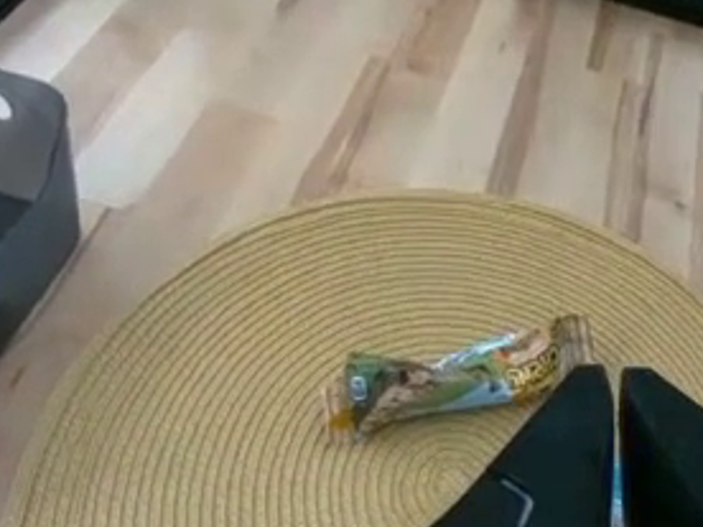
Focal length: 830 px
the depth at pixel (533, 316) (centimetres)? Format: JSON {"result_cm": 43.8}
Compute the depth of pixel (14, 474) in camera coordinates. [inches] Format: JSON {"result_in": 15.0}
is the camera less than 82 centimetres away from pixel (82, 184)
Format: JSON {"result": true}
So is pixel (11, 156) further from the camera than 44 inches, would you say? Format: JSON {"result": false}
